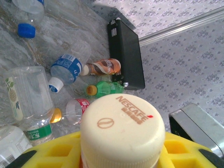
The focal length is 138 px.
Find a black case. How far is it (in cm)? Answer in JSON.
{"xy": [126, 52], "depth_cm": 56.9}
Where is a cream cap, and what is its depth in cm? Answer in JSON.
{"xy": [122, 134], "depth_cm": 5.0}
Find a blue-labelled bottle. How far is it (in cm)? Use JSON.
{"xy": [66, 67], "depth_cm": 30.9}
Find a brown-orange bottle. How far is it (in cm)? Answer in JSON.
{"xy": [103, 67], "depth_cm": 44.5}
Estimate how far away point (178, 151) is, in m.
0.062
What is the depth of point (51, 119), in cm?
27.8
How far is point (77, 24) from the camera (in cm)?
45.0
